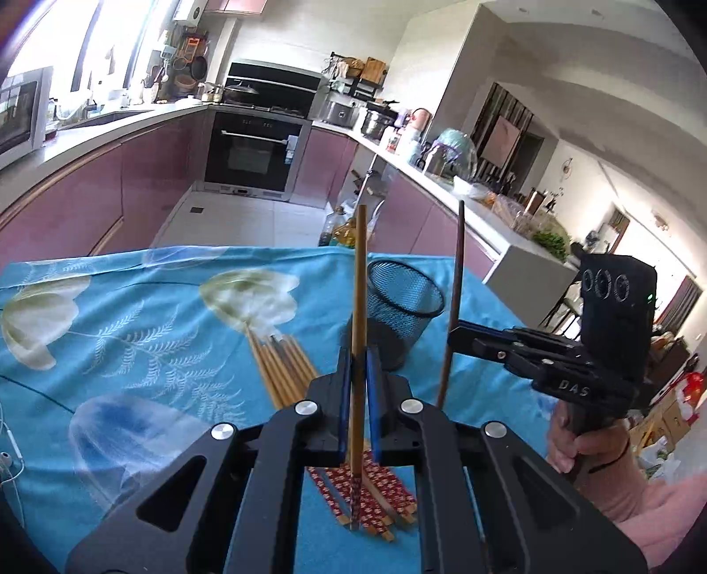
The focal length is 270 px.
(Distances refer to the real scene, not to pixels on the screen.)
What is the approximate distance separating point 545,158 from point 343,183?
3.846 meters

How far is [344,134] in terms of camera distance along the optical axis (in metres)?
2.070

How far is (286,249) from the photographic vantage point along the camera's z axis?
41.0cm

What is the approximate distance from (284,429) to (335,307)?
0.291 meters

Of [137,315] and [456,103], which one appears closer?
[137,315]

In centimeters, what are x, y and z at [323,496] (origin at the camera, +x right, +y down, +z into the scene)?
(-2.7, 16.9, 16.8)

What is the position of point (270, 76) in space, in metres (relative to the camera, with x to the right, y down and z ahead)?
(-0.801, -1.933, 1.876)

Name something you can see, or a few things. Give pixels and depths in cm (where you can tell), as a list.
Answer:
- blue floral cloth (133, 336): 20.4 cm
- oven (256, 150): 197.9 cm
- light wooden chopstick (360, 274)

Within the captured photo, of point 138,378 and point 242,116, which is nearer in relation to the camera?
point 138,378

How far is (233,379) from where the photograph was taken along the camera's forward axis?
0.227 m

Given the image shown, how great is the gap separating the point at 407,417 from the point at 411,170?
128.7cm

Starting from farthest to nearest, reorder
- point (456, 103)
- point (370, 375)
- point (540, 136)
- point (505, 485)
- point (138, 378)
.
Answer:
1. point (540, 136)
2. point (456, 103)
3. point (138, 378)
4. point (370, 375)
5. point (505, 485)

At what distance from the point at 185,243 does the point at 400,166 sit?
134.7 cm

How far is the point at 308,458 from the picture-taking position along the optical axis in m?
0.065

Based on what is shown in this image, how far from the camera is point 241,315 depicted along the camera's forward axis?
0.290 m

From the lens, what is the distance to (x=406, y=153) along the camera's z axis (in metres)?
1.467

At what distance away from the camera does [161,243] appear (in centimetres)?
135.3

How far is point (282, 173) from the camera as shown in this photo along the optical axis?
2.181 meters
